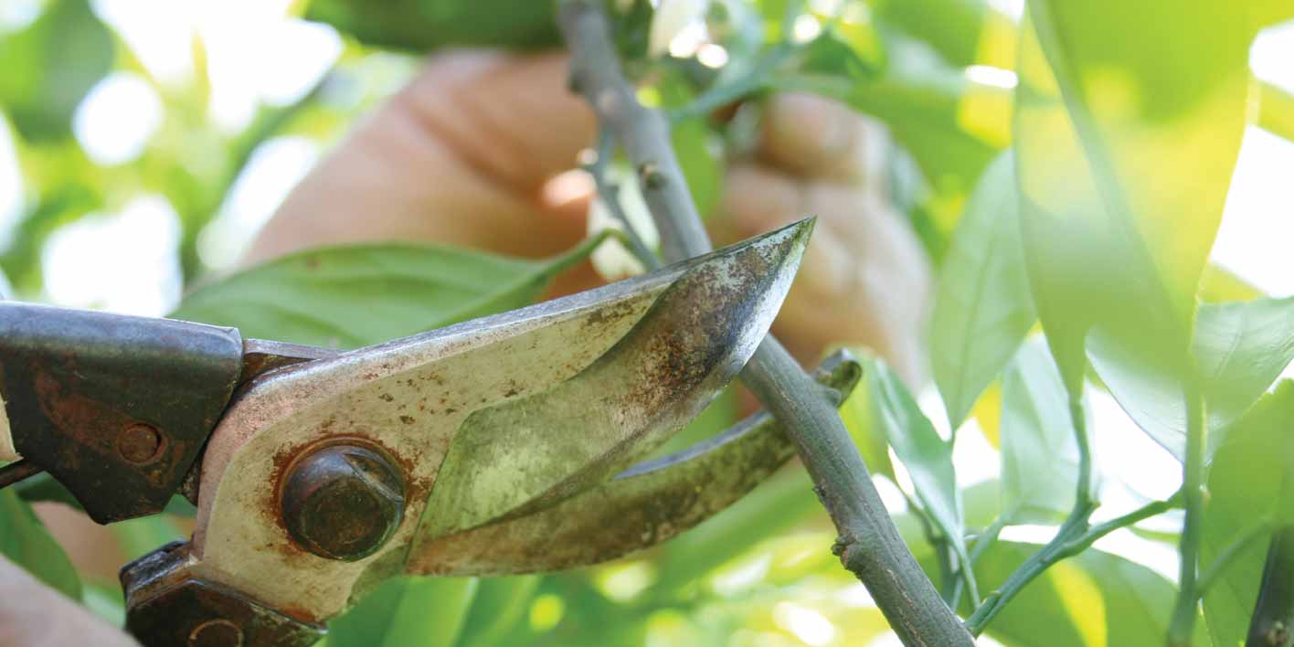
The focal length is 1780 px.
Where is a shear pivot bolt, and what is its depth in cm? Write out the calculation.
Position in the image: (342, 501)
Edges: (282, 512), (403, 491)
Size in pixels = √((403 - 282)² + (512 - 491)²) = 123 px
True size ≈ 1.5 cm
Depth = focal length × true size / size in pixels = 1780 × 1.5 / 123 = 21.7 cm
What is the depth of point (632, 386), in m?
0.222
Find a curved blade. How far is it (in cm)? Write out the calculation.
Position in the image: (482, 413)
Edges: (196, 537), (797, 263)
Size in pixels = √((797 - 196)² + (537 - 263)²) = 661 px
True size ≈ 8.3 cm
Depth = focal length × true size / size in pixels = 1780 × 8.3 / 661 = 22.4 cm
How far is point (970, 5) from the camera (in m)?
0.367
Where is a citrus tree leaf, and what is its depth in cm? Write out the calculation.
Position in the image: (373, 291)
Edges: (171, 314), (602, 237)
Size in pixels = √((602 - 171)² + (314 - 237)²) = 438 px
True size ≈ 7.4 cm
Depth = focal length × true size / size in pixels = 1780 × 7.4 / 438 = 30.1 cm
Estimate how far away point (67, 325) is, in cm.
22.0
